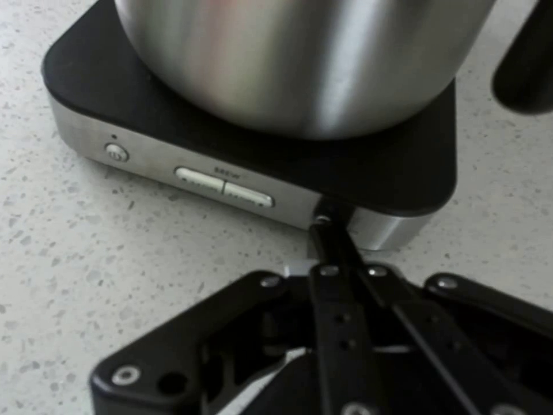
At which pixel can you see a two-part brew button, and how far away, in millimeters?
(224, 187), 165 millimeters

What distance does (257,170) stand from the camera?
15.5 centimetres

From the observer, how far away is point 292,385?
3.38 inches

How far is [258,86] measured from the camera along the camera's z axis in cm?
14.6

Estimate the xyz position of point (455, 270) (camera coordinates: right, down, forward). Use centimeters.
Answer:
(7.9, 2.8, 19.4)

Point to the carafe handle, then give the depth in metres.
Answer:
[549, 57], 0.102 metres

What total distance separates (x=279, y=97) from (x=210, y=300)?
0.246 ft

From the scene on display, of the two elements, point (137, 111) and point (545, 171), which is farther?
point (545, 171)

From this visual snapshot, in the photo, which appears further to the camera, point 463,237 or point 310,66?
point 463,237

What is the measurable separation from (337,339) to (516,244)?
0.517 feet

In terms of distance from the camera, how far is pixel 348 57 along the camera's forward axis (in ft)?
0.46

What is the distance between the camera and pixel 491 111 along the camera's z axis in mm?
269

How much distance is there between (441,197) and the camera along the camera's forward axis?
0.17 meters

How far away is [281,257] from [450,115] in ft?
0.33

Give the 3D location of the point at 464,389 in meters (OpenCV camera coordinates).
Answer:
(0.033, 0.032, 0.076)

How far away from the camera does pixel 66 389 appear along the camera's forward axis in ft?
0.43

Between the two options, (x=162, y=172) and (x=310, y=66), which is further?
(x=162, y=172)

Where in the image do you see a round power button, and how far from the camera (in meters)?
[116, 151], 0.163 meters

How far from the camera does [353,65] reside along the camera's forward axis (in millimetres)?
141

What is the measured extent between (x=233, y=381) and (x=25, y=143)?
5.67 inches
